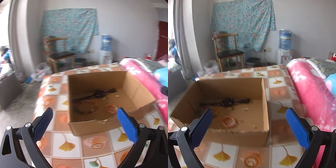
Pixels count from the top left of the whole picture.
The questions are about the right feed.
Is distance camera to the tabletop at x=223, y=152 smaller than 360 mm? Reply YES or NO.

YES

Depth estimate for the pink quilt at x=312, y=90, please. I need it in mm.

367 mm

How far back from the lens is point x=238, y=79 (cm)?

33 cm

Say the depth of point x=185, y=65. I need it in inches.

54 in

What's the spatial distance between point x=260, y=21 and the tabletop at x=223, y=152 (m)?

1.85 m

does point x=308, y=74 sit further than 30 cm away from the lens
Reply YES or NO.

YES

